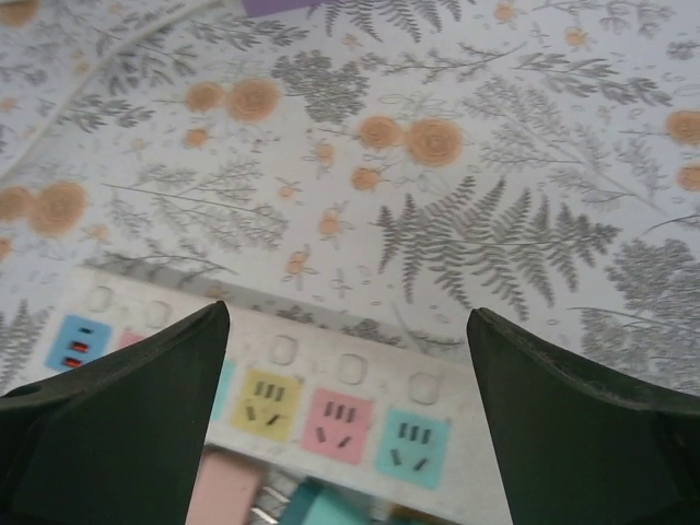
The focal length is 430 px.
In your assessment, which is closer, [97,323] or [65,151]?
[97,323]

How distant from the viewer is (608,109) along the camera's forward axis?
307mm

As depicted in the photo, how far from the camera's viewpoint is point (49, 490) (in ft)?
0.214

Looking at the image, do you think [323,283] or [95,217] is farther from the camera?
[95,217]

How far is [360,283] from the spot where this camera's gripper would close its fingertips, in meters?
0.140

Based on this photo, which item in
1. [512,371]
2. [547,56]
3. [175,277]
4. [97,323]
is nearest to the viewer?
[512,371]

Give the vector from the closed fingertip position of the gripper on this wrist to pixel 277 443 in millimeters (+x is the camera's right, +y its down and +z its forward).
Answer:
(-40, 82, 87)

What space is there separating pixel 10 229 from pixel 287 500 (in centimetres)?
29.2

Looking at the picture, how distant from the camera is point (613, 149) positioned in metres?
0.298

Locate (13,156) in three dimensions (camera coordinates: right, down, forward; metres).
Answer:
(-0.279, -0.086, 0.351)

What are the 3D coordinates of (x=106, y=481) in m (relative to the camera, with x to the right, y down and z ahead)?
(-0.044, 0.040, 0.077)

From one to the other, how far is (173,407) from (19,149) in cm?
36.3

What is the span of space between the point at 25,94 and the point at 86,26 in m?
0.082

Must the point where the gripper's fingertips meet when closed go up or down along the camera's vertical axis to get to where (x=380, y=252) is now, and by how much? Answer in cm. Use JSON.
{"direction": "up", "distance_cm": 2.5}

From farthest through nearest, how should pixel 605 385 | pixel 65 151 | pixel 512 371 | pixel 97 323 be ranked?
1. pixel 65 151
2. pixel 97 323
3. pixel 512 371
4. pixel 605 385

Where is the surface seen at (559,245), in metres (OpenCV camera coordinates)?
(0.137, -0.010, 0.282)

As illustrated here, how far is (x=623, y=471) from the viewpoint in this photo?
6.4 centimetres

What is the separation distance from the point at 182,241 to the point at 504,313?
0.752 ft

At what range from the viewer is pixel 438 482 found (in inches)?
8.72

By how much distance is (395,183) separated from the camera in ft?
1.010

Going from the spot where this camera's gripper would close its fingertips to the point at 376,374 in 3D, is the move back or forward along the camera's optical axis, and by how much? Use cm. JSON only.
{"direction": "forward", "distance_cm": 9.2}

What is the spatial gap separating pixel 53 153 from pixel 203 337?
0.320 meters

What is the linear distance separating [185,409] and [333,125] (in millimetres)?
260

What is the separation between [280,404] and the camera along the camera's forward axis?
0.793ft

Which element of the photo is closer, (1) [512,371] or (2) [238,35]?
(1) [512,371]

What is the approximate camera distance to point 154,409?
0.095m

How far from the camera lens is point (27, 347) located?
0.301m
